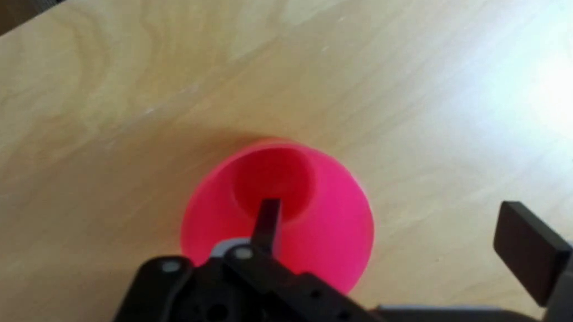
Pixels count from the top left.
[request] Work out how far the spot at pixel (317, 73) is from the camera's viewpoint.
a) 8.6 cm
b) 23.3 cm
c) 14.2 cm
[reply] b)
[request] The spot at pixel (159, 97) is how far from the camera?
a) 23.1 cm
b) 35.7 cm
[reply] a)
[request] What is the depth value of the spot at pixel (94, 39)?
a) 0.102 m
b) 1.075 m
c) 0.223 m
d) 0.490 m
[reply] c)
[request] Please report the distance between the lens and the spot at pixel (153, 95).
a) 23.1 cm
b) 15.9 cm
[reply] a)
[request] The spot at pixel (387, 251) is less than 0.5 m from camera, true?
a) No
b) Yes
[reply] b)
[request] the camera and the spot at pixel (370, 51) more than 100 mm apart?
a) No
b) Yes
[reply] b)
